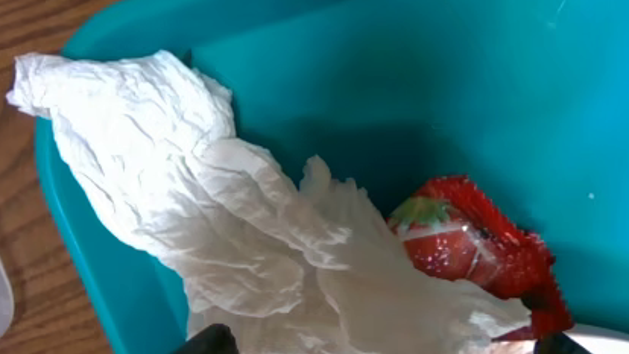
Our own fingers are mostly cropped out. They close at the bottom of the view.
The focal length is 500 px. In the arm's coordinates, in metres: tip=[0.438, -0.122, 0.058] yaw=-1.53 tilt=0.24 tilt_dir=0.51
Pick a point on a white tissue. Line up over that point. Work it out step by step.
White tissue: pixel (289, 260)
Where the gripper would land: (389, 316)
Offset right in the picture: about -0.027 m
Offset up in the picture: about 0.006 m
Picture right, in the arm's axes = (cos(yaw), sin(yaw)) = (cos(-1.53), sin(-1.53)) = (0.041, -0.999)
Picture up, in the arm's axes = (-sin(yaw), cos(yaw)) = (0.999, 0.041)
Move = offset right * picture right + offset up * picture up = -0.027 * (0.041, -0.999) + 0.006 * (0.999, 0.041) = (0.005, 0.027) m
New position = tip + move = (0.438, -0.122) + (0.005, 0.027) = (0.443, -0.095) m
Distance to move = sqrt(0.005^2 + 0.027^2) = 0.027 m
Lined up already (within 0.02 m)? 0.027 >= 0.02, so no
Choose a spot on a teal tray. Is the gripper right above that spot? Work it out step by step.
Teal tray: pixel (435, 43)
Where the gripper would land: (389, 316)
Offset right in the picture: about 0.006 m
Offset up in the picture: about 0.059 m
Picture right, in the arm's axes = (cos(yaw), sin(yaw)) = (cos(-1.53), sin(-1.53)) = (0.041, -0.999)
Picture up, in the arm's axes = (-sin(yaw), cos(yaw)) = (0.999, 0.041)
Move = offset right * picture right + offset up * picture up = 0.006 * (0.041, -0.999) + 0.059 * (0.999, 0.041) = (0.059, -0.004) m
New position = tip + move = (0.438, -0.122) + (0.059, -0.004) = (0.497, -0.126) m
Distance to move = sqrt(0.059^2 + (-0.004)^2) = 0.059 m
Lined up (within 0.02 m)? 0.059 >= 0.02, so no
